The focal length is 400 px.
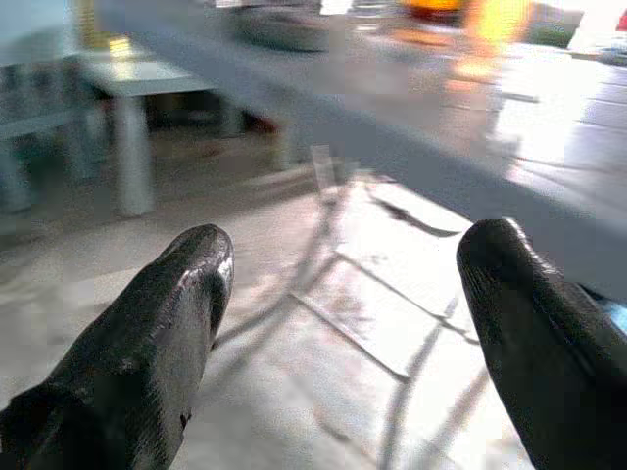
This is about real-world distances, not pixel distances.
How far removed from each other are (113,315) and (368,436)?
91.8 centimetres

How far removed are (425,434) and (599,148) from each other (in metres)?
0.755

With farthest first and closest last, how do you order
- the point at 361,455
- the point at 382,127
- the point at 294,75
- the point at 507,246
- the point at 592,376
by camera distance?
the point at 361,455, the point at 294,75, the point at 382,127, the point at 507,246, the point at 592,376

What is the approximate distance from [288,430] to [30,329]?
2.153 feet

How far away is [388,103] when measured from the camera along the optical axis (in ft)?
1.146

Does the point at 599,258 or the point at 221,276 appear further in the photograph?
the point at 599,258

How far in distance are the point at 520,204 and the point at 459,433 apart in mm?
812

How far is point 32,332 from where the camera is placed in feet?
3.065

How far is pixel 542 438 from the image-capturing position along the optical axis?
7.0 centimetres

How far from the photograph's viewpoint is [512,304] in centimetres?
7.8

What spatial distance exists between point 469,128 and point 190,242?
11.77 inches

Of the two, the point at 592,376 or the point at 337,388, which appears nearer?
the point at 592,376

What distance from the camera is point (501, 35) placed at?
46.1 cm

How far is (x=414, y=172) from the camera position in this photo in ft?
0.988

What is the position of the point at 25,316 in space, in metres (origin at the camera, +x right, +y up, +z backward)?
(-0.705, -0.205, -0.966)

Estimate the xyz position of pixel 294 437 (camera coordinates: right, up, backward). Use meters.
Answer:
(-0.041, -0.437, -0.845)

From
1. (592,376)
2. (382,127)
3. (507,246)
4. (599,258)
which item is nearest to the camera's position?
(592,376)

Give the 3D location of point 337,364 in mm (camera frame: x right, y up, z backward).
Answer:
(60, -330, -989)

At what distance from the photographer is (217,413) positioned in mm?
863

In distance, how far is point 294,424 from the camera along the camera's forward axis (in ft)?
2.832

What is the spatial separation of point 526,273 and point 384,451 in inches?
32.50

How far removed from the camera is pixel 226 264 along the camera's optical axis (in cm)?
9.7

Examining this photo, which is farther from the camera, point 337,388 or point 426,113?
point 337,388
